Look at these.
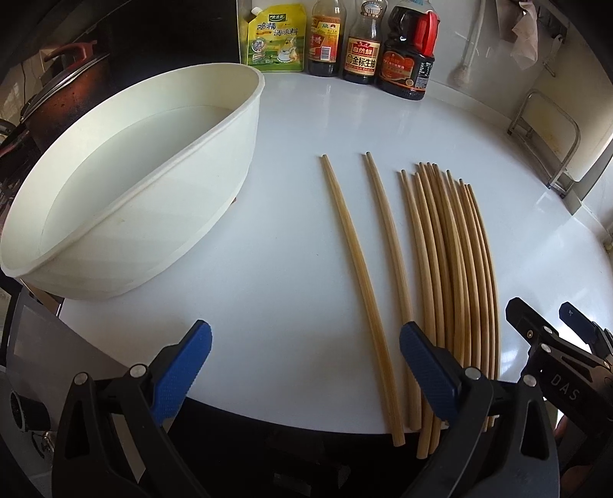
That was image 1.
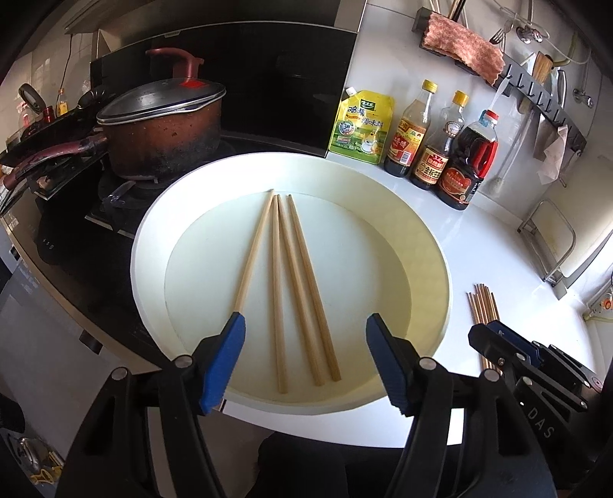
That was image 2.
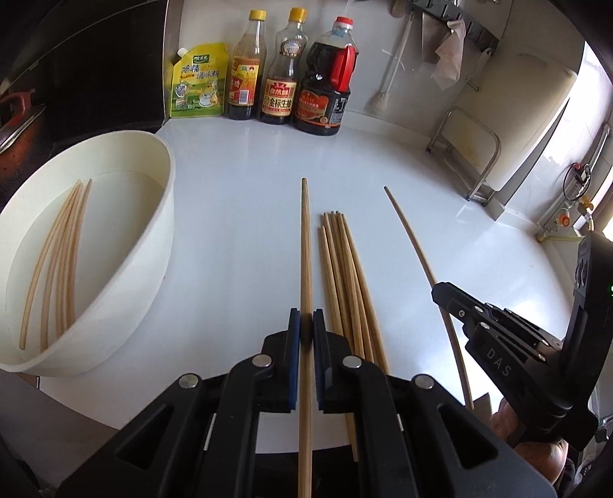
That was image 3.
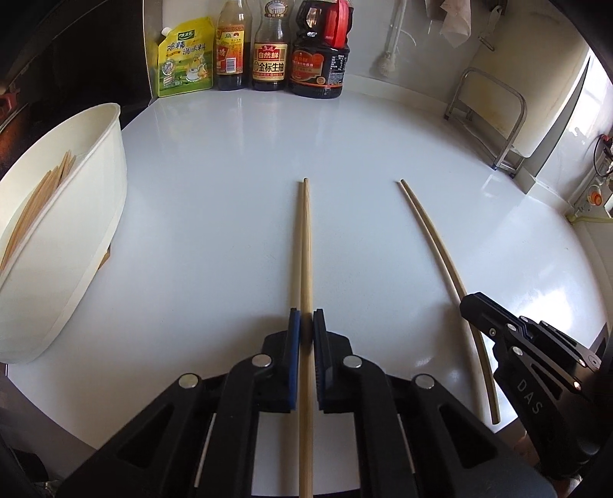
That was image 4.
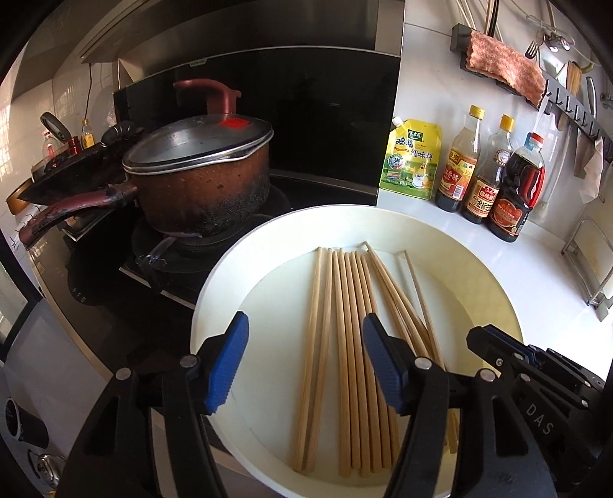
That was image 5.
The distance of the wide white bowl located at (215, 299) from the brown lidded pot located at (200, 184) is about 11.1 cm.
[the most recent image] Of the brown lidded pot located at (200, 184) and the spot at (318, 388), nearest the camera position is the spot at (318, 388).
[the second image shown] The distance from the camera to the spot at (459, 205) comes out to 46.3 cm.
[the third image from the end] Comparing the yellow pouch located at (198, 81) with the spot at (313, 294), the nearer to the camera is the spot at (313, 294).
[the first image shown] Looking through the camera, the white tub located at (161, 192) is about 8.5 cm away.
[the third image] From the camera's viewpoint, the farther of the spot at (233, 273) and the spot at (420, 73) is the spot at (420, 73).
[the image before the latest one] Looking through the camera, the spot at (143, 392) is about 9.5 cm away.
